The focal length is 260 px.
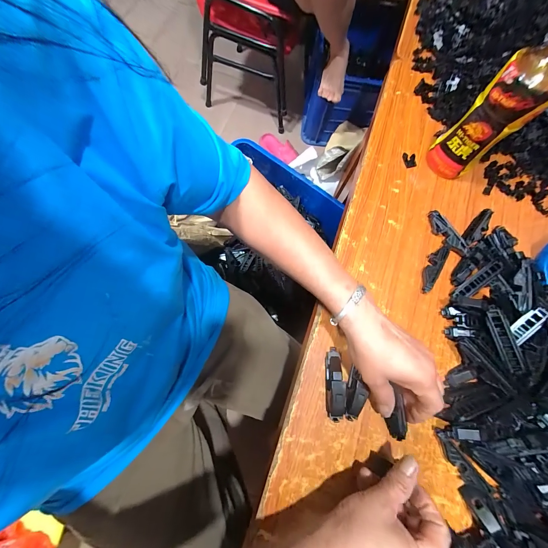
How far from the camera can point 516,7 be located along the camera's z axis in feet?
1.419

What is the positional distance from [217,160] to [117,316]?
17.2 cm

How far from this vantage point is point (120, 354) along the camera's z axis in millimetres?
243

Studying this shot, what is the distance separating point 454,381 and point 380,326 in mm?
162

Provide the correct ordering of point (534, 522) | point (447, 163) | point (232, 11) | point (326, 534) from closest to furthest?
1. point (326, 534)
2. point (534, 522)
3. point (447, 163)
4. point (232, 11)

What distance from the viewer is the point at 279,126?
3.801ft

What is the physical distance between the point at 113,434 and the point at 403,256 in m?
0.417

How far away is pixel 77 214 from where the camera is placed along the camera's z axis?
0.171 meters

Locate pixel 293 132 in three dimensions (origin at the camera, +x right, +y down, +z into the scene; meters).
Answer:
(0.086, -0.637, 1.172)

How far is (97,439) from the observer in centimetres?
24.3

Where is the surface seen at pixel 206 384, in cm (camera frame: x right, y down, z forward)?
(-10.4, 17.1, 40.2)

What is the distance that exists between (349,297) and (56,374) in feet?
0.875

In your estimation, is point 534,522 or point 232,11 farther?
point 232,11

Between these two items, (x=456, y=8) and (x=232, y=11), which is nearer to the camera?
(x=456, y=8)

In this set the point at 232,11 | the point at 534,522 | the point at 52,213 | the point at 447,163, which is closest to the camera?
the point at 52,213

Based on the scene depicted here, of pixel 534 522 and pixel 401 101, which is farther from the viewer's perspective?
pixel 401 101

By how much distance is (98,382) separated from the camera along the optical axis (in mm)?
239

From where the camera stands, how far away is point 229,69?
1.210 meters

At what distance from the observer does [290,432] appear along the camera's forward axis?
12.00 inches

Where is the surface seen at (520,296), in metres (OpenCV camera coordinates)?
(0.328, 0.029, 0.347)

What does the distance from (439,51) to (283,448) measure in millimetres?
702

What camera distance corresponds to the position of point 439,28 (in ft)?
1.609

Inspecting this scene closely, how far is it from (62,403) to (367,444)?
1.035ft
